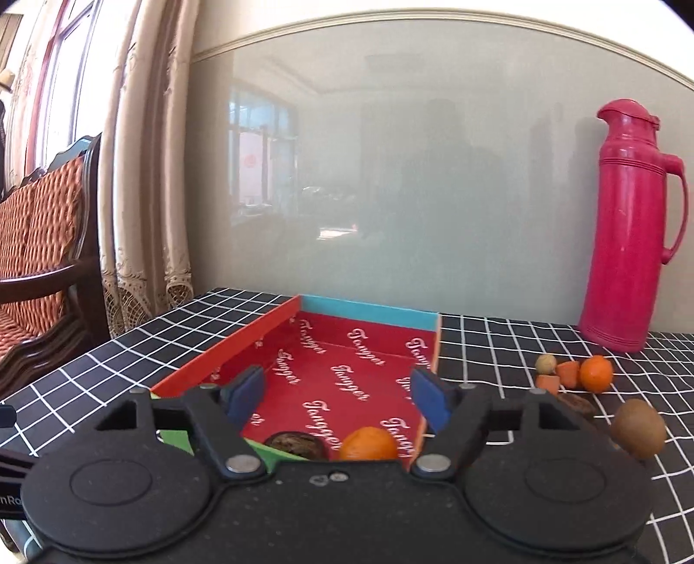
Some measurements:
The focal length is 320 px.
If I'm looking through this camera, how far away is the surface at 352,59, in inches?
About 18.9in.

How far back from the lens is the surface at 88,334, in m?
The surface at 88,334 sits about 0.611m away.

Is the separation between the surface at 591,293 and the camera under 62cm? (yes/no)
yes

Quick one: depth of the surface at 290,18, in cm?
Close to 48.3cm.

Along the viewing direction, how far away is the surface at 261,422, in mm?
It's 246mm away.

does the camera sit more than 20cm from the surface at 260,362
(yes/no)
yes

